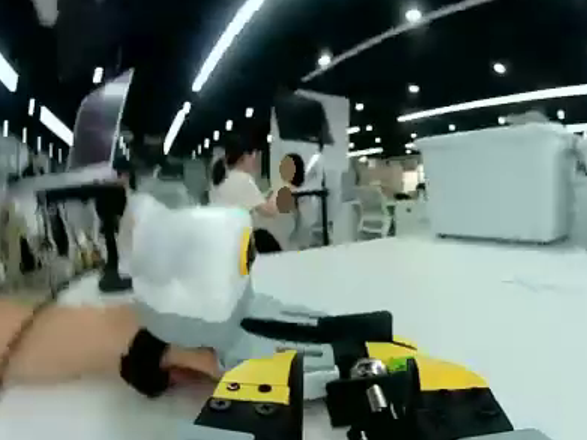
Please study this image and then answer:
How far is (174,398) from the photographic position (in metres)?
0.185

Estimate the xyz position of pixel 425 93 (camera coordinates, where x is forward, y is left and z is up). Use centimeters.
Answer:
(442.1, -203.5, 201.7)

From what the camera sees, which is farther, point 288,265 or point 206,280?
point 288,265

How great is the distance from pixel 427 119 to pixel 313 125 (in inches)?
127.47

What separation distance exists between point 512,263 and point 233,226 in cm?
51.2

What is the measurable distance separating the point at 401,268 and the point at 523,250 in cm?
30.1

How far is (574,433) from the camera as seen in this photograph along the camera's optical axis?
0.285 feet

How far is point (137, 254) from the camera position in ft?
0.478

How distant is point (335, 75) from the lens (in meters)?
4.553

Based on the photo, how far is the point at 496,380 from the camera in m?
0.164

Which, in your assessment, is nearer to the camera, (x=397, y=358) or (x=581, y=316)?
(x=397, y=358)

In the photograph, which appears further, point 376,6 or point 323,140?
point 376,6

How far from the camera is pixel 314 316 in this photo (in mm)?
223

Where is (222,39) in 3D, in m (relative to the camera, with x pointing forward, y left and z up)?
(3.041, 0.870, 1.940)

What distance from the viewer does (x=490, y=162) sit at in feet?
2.058

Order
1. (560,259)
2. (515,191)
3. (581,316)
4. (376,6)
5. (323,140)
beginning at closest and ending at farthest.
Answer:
(581,316), (560,259), (515,191), (323,140), (376,6)

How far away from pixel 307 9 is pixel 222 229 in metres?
3.628

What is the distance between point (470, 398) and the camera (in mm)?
67

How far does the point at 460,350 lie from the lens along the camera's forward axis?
0.723ft

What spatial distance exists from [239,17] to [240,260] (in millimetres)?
3186

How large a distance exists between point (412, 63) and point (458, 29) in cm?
104.0

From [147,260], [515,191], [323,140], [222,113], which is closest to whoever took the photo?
[147,260]

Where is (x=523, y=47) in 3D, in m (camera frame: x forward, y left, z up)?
(2.790, -2.811, 2.230)
